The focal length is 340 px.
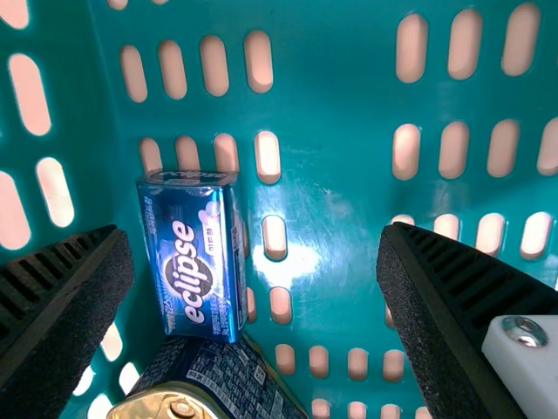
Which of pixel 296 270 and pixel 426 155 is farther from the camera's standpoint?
pixel 296 270

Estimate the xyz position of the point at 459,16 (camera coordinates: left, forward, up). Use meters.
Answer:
(-0.063, 0.118, 0.066)

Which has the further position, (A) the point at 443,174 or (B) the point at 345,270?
(B) the point at 345,270

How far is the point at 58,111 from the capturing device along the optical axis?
0.403 feet

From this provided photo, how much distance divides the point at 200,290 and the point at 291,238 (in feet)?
0.150

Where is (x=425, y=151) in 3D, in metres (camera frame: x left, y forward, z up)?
(-0.058, 0.135, 0.021)

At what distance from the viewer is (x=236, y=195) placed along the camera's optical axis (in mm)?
142

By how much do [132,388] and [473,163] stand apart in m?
0.168

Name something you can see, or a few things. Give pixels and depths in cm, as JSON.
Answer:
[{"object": "blue box", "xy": [184, 261], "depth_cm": 14.2}]

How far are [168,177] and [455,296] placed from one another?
0.111 metres

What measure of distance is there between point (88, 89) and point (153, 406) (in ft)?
0.420

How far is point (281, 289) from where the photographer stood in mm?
166

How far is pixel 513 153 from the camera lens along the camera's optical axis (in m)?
0.130

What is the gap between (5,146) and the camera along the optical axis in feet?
0.351

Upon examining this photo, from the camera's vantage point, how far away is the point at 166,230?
0.452ft

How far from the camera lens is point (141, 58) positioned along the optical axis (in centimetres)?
13.7

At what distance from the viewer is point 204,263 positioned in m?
0.140
